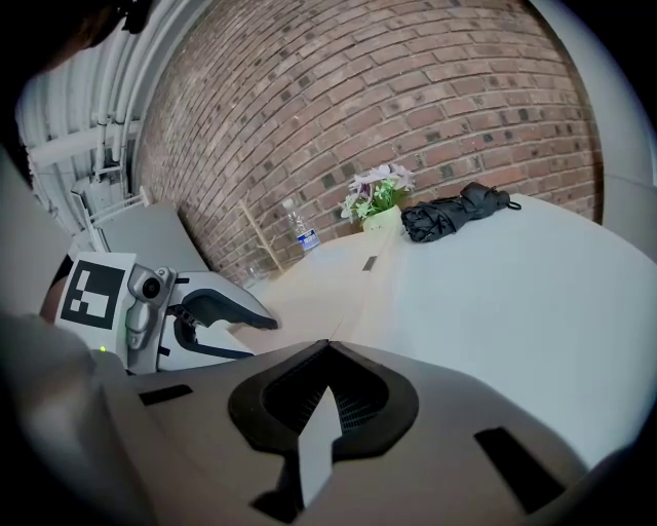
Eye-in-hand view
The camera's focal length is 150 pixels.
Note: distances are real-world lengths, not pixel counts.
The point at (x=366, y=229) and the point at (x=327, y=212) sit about 0.181 metres from each other.
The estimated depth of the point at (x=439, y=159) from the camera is 0.341 metres.
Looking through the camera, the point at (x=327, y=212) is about 0.539 metres away.
